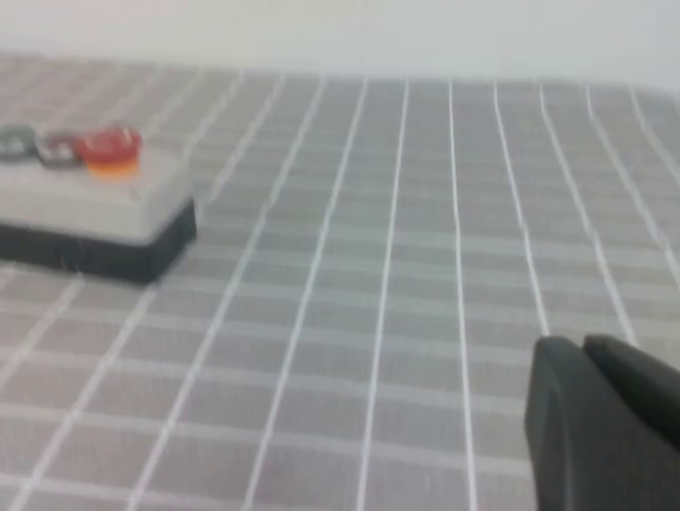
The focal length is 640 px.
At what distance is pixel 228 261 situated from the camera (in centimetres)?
42.9

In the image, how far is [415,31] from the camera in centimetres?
73.1

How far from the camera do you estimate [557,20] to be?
712 millimetres

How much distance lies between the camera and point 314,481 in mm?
286

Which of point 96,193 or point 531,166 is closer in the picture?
point 96,193

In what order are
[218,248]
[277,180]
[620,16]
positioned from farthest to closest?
1. [620,16]
2. [277,180]
3. [218,248]

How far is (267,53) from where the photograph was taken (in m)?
0.759

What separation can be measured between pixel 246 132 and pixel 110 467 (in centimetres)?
38.5

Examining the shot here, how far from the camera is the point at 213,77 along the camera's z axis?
738 mm

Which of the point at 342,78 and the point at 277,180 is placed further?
the point at 342,78

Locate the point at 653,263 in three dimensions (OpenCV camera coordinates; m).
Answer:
(0.210, 0.005, 0.438)

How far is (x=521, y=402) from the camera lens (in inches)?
12.94

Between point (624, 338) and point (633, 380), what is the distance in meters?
0.305

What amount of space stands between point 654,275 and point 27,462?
1.252ft

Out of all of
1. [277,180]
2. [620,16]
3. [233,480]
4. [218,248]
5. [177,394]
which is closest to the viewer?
[233,480]

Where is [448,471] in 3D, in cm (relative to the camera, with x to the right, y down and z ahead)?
(4.9, 9.8, 29.2)

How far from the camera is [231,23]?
0.746 metres

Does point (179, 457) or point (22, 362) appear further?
point (22, 362)

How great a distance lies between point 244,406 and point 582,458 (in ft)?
0.868

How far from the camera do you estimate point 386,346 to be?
0.361 metres

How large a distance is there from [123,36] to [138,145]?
1.424ft

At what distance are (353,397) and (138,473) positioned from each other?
0.108 meters

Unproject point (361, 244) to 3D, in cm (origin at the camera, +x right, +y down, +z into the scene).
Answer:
(1.5, -0.8, 45.1)
